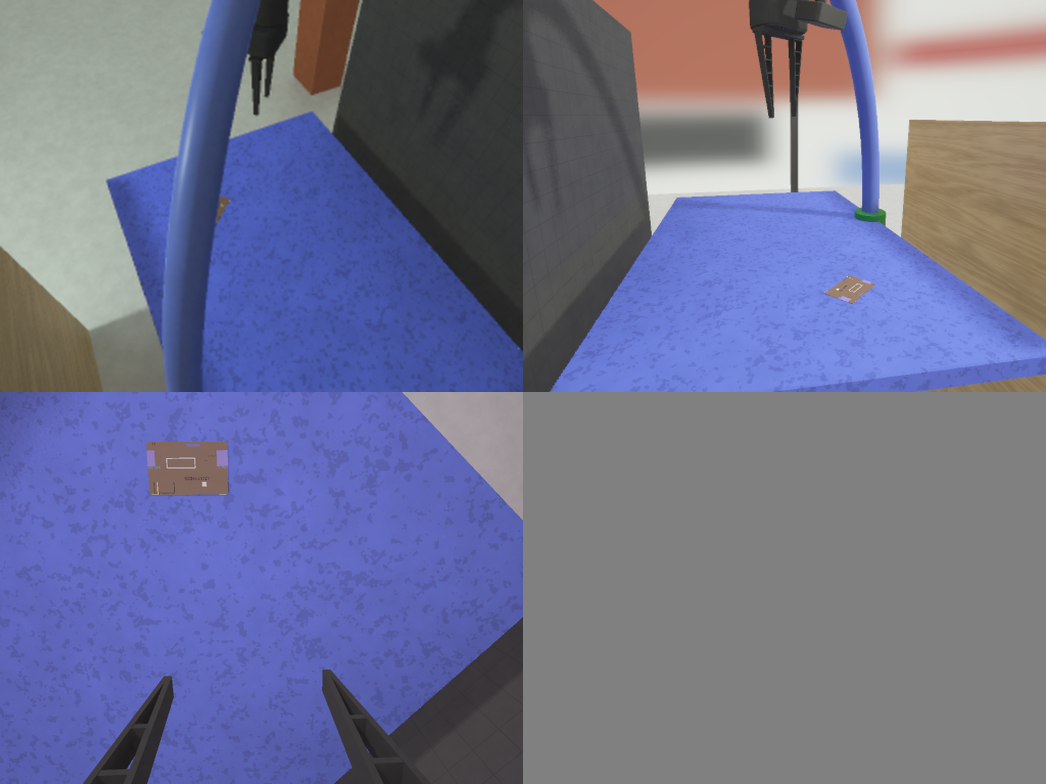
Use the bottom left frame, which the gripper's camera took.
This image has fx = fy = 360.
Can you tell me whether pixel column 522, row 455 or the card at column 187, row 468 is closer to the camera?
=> the card at column 187, row 468
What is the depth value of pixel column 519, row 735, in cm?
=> 46.1 cm
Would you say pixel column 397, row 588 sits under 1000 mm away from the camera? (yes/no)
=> yes
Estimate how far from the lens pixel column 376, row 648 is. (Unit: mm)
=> 446 mm
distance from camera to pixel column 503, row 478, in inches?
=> 45.8 in
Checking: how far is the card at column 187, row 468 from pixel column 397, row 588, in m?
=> 0.272 m
